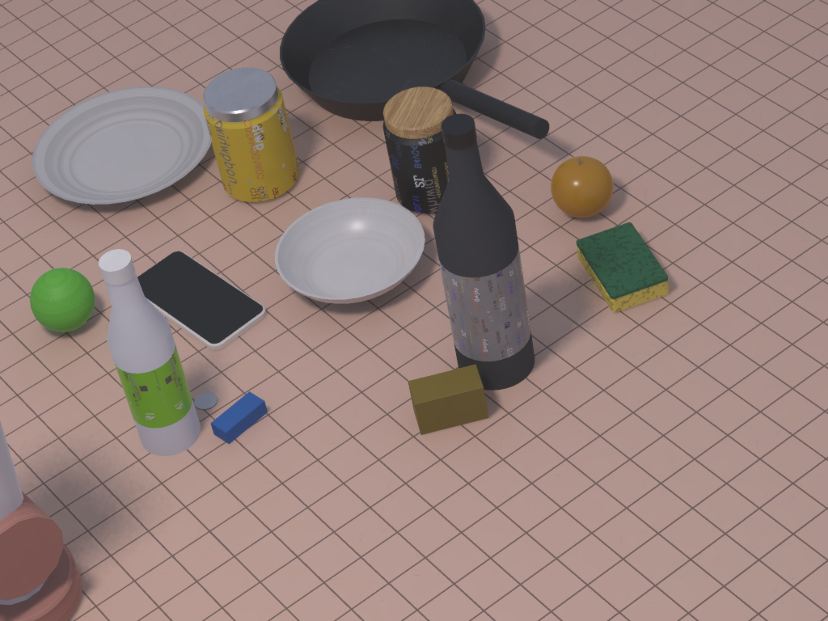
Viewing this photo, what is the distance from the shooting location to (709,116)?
7.539ft

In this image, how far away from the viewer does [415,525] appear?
1.93 metres

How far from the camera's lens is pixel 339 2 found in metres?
2.50

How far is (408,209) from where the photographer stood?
224.6 cm

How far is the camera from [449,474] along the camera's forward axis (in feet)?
6.46

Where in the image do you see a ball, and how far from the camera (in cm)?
(62, 299), 214.5 cm

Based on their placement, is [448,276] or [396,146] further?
[396,146]

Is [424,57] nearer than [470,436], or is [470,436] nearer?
[470,436]

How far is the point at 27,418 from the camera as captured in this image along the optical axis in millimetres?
2106

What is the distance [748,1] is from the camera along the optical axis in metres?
2.44

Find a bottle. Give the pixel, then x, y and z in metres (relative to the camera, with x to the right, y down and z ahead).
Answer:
(147, 362), at (-0.248, 0.049, 1.954)

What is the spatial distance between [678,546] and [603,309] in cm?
31.8

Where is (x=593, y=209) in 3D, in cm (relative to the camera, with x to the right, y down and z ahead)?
(18.7, -10.5, 217.7)

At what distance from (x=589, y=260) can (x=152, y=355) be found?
462 millimetres

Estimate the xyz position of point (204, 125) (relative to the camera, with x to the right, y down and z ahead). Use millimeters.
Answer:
(-237, -210, 2382)

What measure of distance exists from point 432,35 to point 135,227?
0.44 metres

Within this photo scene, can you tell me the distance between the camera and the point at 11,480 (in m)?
1.81

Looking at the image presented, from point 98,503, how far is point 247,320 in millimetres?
262
